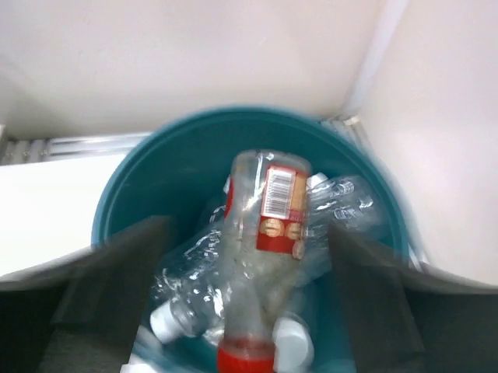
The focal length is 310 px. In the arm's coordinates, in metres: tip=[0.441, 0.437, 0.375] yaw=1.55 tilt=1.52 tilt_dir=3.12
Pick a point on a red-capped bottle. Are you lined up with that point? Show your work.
Red-capped bottle: pixel (268, 217)
Going straight down, the gripper lands at: (221, 344)
Offset right in the picture ≈ 0.018 m
Offset up in the picture ≈ 0.025 m
Picture right, in the arm's axes = (cos(yaw), sin(yaw)) = (cos(1.55), sin(1.55)) = (0.021, 1.000)
Picture up, in the arm's axes = (-sin(yaw), cos(yaw)) = (-1.000, 0.021)
Move = offset right × picture right + offset up × picture up = 0.018 × (0.021, 1.000) + 0.025 × (-1.000, 0.021) = (-0.025, 0.019) m
Goal = tip + move = (0.441, 0.437) + (-0.025, 0.019) = (0.416, 0.456) m
Distance to move = √((-0.025)² + 0.019²) = 0.031 m
Lined up (within 0.02 m)? 0.031 ≥ 0.02, so no
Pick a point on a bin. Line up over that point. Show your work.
Bin: pixel (156, 167)
Going straight down, the gripper lands at: (221, 344)
Offset right in the picture ≈ -0.076 m
Offset up in the picture ≈ 0.107 m
Picture right, in the arm's axes = (cos(yaw), sin(yaw)) = (cos(1.55), sin(1.55)) = (0.021, 1.000)
Picture up, in the arm's axes = (-sin(yaw), cos(yaw)) = (-1.000, 0.021)
Move = offset right × picture right + offset up × picture up = -0.076 × (0.021, 1.000) + 0.107 × (-1.000, 0.021) = (-0.109, -0.074) m
Goal = tip + move = (0.441, 0.437) + (-0.109, -0.074) = (0.332, 0.363) m
Distance to move = √((-0.109)² + (-0.074)²) = 0.132 m
Lined up before the move (within 0.02 m)? 0.132 ≥ 0.02, so no
